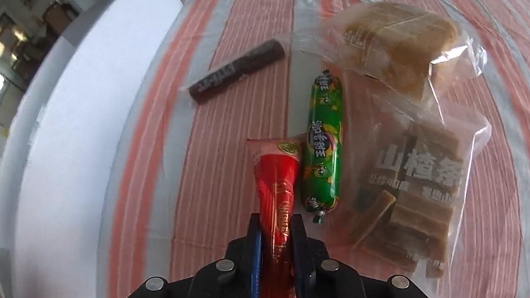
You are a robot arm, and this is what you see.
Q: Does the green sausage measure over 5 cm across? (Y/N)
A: N
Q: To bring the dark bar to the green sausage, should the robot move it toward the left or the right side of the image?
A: right
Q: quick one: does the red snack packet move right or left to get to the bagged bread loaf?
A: right
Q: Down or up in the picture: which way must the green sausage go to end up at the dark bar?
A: up
